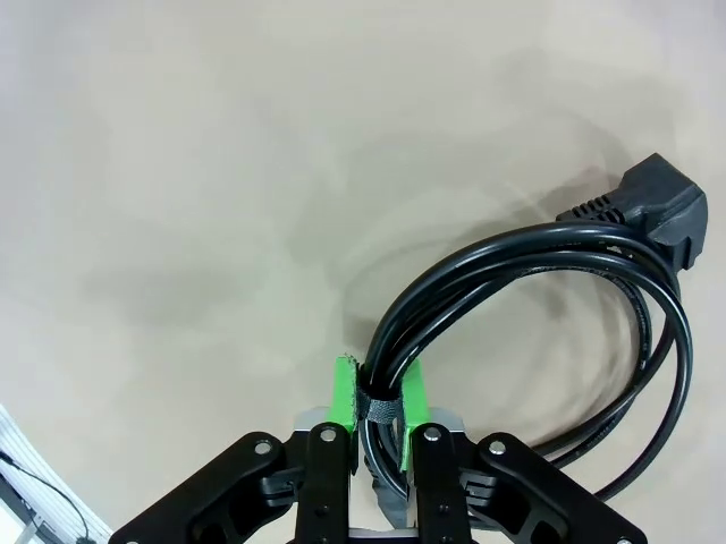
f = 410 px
Between the plug located at (x=660, y=206) and the point at (x=638, y=503), the one closer to the camera is the plug located at (x=660, y=206).
Between the point at (x=362, y=54) and the point at (x=300, y=296), the one closer to the camera is the point at (x=362, y=54).
Between the point at (x=342, y=62) and the point at (x=70, y=482), the one closer to the camera is the point at (x=342, y=62).
The z-distance from the camera to the point at (x=571, y=261) is 0.11 m.
The range from the camera to the point at (x=587, y=27) is 0.11 m.
